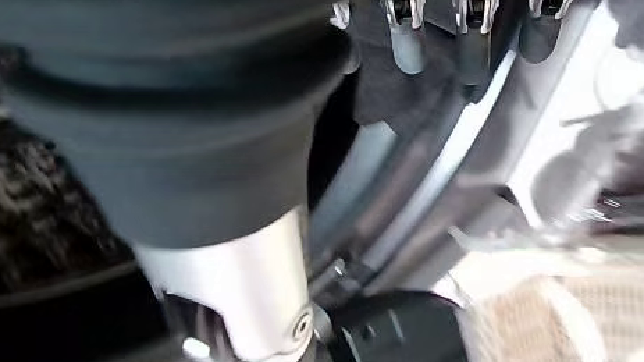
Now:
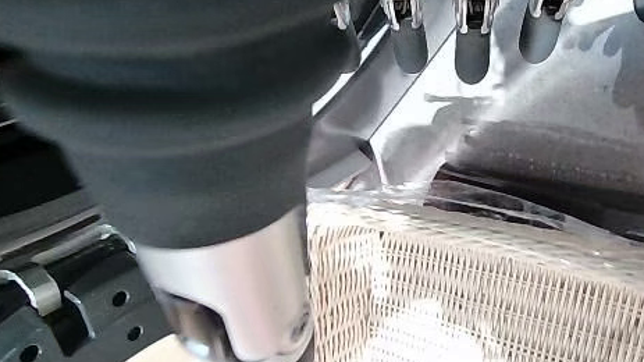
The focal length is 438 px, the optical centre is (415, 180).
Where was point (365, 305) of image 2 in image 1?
out of view
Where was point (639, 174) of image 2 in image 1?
out of view
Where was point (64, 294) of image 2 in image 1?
out of view
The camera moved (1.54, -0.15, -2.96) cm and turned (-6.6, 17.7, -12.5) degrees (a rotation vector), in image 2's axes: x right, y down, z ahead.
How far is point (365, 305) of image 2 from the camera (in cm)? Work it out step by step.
In image 1: out of view, so can't triangulate
Depth ≈ 38.3 cm
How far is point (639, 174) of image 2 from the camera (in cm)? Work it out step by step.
In image 1: out of view, so can't triangulate
Depth ≈ 54.5 cm
